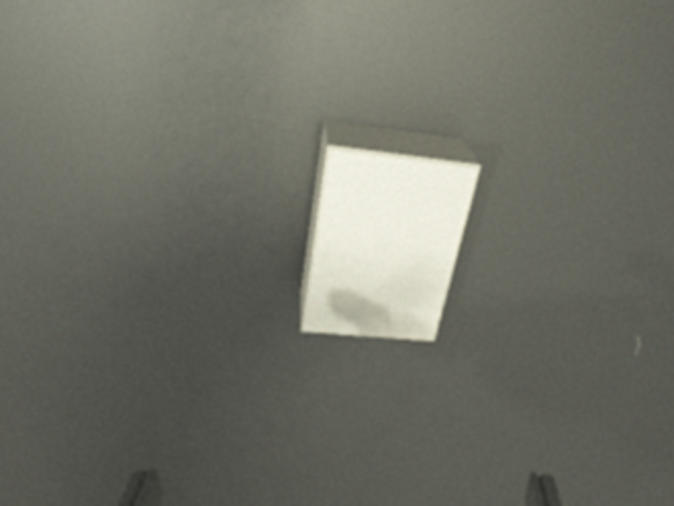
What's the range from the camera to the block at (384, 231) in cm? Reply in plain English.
The block at (384, 231) has a depth from the camera of 22.7 cm.
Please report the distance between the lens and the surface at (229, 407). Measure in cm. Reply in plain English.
The camera is separated from the surface at (229, 407) by 30.5 cm.
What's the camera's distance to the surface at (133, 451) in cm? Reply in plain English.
The range from the camera to the surface at (133, 451) is 31.5 cm.
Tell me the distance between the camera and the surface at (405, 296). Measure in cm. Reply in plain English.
The scene depth at the surface at (405, 296) is 24.1 cm.
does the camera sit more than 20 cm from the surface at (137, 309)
Yes
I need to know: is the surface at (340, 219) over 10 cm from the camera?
Yes
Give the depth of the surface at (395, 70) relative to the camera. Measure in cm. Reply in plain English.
The camera sees the surface at (395, 70) at a depth of 23.1 cm.
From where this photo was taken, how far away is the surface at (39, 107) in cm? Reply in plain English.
As far as I can tell, the surface at (39, 107) is 23.2 cm from the camera.
